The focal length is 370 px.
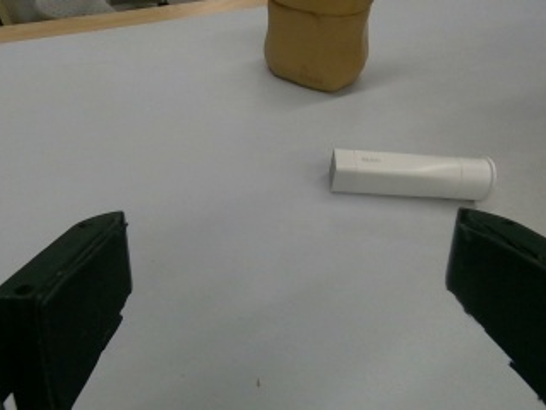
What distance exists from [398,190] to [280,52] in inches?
5.83

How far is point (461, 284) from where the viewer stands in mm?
81

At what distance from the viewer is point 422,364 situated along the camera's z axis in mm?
160

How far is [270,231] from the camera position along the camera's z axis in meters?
0.20

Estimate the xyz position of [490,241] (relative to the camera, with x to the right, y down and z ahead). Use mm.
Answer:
(41, 7, 73)

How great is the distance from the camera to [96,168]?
0.22 m

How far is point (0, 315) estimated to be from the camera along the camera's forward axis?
0.196 ft

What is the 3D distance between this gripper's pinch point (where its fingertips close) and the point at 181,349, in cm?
7.8

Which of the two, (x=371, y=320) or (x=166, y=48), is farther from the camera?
(x=166, y=48)

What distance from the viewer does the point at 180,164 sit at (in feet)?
0.76

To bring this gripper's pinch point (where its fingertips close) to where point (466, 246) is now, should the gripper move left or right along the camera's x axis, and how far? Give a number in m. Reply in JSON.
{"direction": "right", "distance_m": 0.037}

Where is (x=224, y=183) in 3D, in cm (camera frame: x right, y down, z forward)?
(-3.0, -1.3, 22.3)

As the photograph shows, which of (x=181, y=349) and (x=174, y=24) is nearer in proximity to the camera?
(x=181, y=349)

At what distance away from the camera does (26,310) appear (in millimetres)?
59

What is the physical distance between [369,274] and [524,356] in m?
0.12

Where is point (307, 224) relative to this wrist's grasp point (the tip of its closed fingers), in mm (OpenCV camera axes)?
(17, 3, 93)

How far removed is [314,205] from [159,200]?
3.52 inches

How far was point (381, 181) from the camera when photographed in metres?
0.22

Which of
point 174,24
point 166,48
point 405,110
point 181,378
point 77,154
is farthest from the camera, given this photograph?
point 174,24

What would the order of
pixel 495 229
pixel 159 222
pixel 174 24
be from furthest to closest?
pixel 174 24, pixel 159 222, pixel 495 229

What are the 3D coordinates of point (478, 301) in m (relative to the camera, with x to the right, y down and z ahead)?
(0.042, 0.020, 0.078)

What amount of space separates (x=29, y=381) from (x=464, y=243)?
0.09m

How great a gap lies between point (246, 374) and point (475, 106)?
0.28m

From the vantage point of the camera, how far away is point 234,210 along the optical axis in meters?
0.21

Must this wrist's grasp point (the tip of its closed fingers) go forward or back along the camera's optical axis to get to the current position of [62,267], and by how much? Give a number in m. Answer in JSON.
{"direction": "back", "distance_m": 0.047}

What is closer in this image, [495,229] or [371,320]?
[495,229]

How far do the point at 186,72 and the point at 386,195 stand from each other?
0.635 feet
